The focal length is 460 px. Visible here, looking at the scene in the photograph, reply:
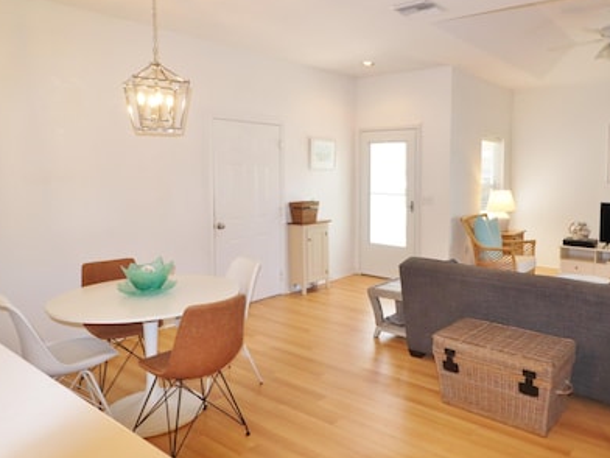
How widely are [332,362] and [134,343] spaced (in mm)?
1825

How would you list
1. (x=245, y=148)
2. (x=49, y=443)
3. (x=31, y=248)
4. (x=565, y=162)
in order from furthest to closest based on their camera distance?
1. (x=565, y=162)
2. (x=245, y=148)
3. (x=31, y=248)
4. (x=49, y=443)

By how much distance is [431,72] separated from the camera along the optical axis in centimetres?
542

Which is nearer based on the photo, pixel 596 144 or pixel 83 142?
pixel 83 142

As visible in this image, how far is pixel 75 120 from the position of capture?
3.94 m

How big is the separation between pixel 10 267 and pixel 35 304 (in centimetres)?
34

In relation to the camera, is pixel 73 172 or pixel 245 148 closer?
pixel 73 172

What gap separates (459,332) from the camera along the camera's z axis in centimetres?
283

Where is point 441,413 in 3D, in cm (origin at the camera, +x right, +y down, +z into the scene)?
(84, 112, 277)

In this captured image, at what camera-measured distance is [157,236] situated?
177 inches

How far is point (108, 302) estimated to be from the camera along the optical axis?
275 centimetres

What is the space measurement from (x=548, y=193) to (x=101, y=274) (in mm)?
5917

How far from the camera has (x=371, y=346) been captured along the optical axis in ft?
12.6

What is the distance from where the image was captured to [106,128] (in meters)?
4.10

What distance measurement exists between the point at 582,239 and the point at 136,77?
18.5ft

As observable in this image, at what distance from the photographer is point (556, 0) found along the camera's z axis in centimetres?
313

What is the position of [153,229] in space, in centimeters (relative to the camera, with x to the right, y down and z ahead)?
(-134, -1, 446)

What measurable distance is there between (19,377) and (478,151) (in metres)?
5.79

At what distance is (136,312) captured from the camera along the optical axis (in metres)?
2.56

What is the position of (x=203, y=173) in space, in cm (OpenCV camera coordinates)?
(-98, -57, 475)

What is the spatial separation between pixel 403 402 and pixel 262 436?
2.92 ft

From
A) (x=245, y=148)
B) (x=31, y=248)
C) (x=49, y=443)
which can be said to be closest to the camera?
(x=49, y=443)

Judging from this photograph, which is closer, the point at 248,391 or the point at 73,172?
the point at 248,391
